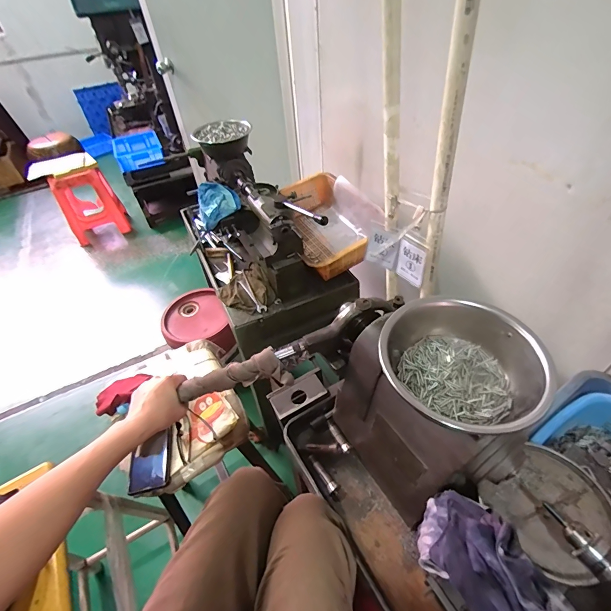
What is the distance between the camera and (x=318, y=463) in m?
0.633

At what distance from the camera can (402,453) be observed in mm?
502

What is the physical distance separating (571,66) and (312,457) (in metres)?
0.817

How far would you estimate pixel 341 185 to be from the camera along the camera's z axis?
43.70 inches

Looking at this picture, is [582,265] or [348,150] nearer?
[582,265]

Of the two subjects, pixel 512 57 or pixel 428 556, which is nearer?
pixel 428 556

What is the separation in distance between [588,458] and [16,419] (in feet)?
6.821

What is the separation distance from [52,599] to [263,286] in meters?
0.702

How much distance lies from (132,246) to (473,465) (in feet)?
9.067

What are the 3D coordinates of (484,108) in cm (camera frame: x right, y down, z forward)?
(38.2, -42.1, 72.6)

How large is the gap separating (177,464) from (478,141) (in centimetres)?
92.9

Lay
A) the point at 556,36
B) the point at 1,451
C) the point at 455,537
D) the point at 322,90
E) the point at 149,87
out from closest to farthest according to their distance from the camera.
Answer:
the point at 455,537
the point at 556,36
the point at 322,90
the point at 1,451
the point at 149,87

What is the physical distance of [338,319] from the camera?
0.552 metres

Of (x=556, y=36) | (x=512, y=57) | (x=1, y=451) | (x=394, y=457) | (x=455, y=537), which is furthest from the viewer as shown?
(x=1, y=451)

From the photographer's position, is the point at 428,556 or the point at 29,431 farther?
the point at 29,431

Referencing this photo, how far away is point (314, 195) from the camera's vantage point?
1.219 meters

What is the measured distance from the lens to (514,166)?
0.713m

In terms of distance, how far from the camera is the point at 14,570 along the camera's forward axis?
0.293 metres

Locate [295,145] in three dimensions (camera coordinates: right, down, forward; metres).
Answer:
(-0.048, -0.797, 1.697)

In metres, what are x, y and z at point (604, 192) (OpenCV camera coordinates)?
(0.502, -0.190, 0.572)

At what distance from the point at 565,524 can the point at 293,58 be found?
159.3 centimetres

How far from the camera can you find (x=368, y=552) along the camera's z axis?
21.41 inches

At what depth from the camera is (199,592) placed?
1.309 feet
